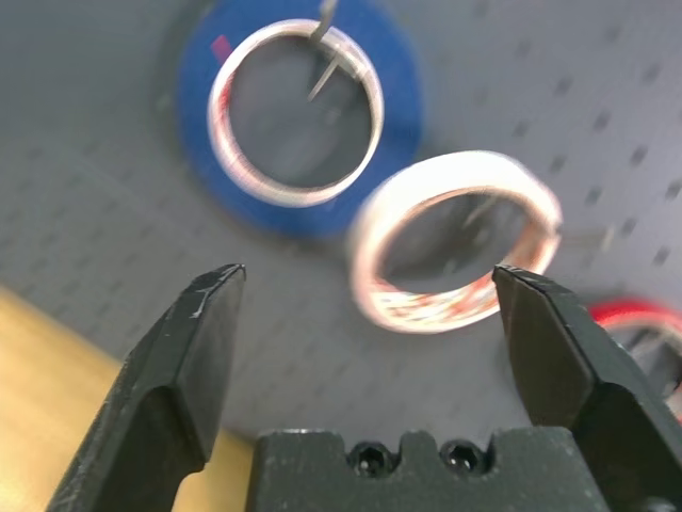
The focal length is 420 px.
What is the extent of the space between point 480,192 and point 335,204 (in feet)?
0.245

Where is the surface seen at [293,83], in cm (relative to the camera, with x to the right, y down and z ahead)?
(-2.1, -8.2, 20.6)

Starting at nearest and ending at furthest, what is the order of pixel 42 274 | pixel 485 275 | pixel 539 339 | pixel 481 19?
1. pixel 539 339
2. pixel 481 19
3. pixel 485 275
4. pixel 42 274

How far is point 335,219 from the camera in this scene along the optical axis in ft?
0.726

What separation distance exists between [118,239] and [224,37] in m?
0.141

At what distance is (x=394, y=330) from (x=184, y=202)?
0.478ft

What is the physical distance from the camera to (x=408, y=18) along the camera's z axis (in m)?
0.191

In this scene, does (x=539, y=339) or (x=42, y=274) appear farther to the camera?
(x=42, y=274)

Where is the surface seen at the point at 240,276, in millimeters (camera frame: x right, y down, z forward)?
(-28, 7, 121)

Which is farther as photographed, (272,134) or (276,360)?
(276,360)

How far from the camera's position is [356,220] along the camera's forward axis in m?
0.217

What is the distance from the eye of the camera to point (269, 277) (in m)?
0.256

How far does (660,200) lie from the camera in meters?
0.205

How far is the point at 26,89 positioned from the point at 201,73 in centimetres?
11.3

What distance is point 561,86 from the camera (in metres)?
0.193

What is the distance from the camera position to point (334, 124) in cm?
21.2

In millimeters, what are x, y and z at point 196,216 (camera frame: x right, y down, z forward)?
(-82, -21, 247)

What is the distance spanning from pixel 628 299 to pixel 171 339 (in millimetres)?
238

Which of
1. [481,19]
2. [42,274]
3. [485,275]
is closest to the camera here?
[481,19]

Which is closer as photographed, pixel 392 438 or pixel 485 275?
pixel 485 275

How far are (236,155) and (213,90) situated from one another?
3.2 cm

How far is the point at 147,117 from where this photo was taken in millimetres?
228

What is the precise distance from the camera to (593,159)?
0.202 m
